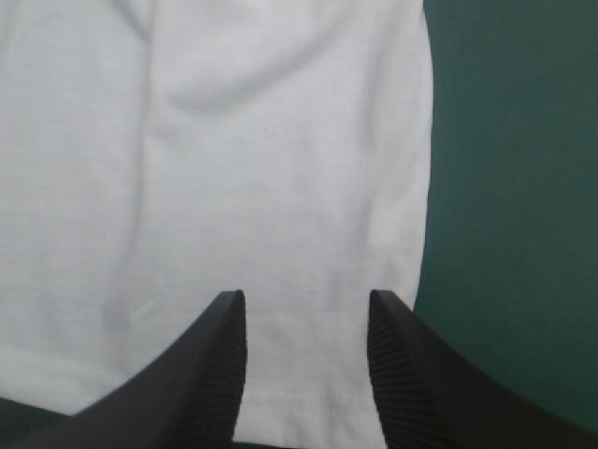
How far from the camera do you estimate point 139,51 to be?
20.6cm

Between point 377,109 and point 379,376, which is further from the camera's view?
point 377,109

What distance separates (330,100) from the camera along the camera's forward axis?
203mm

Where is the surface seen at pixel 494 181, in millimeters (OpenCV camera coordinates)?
(86, -10, 203)

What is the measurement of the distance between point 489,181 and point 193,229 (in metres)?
0.13

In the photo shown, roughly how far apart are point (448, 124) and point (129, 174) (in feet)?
0.46

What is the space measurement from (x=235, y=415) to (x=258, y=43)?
0.496ft

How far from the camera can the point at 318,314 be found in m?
0.20

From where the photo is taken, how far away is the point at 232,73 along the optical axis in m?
0.20

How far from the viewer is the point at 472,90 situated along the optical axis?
205 millimetres

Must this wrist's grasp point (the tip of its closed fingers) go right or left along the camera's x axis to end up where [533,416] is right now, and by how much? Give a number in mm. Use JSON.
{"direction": "right", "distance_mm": 32}

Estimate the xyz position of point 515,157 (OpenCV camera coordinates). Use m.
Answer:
(0.095, -0.020, 0.203)

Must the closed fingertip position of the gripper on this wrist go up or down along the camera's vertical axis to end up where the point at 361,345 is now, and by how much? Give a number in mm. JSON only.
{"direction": "down", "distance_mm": 31}

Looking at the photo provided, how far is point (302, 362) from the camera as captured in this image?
0.20 metres

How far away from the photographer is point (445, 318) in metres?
0.20

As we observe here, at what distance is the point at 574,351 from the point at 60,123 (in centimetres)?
24.3

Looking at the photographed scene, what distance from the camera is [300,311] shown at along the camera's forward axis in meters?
0.20

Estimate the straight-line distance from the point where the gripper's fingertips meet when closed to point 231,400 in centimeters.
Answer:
2.7

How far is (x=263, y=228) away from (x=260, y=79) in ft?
0.21

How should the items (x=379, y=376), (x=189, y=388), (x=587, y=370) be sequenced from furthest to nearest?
1. (x=587, y=370)
2. (x=379, y=376)
3. (x=189, y=388)

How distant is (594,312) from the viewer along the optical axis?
197 mm

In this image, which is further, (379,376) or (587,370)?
(587,370)

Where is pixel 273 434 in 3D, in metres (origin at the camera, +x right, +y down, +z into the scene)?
(-0.011, 0.101, 0.203)

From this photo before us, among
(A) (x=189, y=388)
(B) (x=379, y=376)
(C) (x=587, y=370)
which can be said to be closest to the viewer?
(A) (x=189, y=388)

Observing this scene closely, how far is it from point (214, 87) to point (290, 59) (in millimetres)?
35

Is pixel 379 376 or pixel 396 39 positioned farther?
pixel 396 39

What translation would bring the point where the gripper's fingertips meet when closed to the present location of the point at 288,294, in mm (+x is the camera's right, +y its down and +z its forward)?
(-6, 8, 82)
